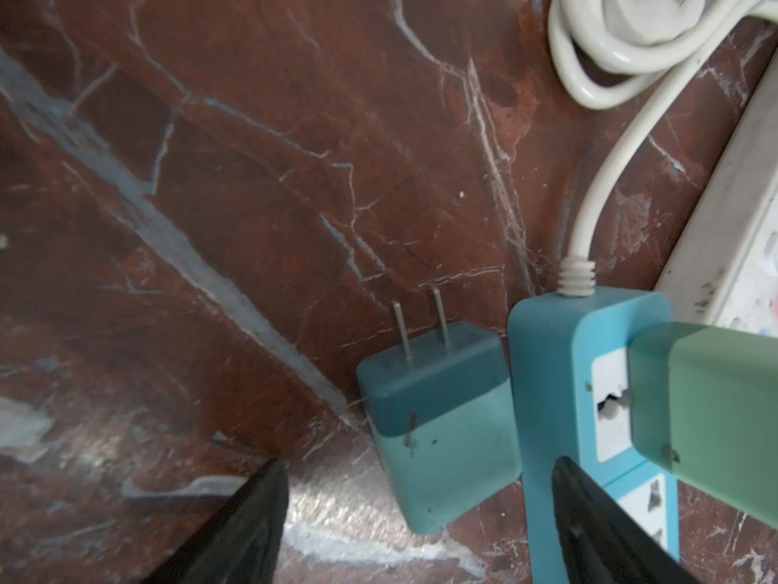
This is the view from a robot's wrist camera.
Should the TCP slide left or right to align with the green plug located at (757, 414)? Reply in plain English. Measured against the claw, the green plug located at (757, 414) lies right.
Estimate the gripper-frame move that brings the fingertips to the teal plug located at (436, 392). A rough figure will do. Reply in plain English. The displacement from the fingertips to the teal plug located at (436, 392) in the end-effector frame is 1 cm right, 3 cm up and 0 cm forward.
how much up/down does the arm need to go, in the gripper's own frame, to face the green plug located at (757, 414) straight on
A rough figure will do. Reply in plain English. Measured in the wrist cam image, the green plug located at (757, 414)'s vertical distance from the end effector's aim line is 3 cm up.
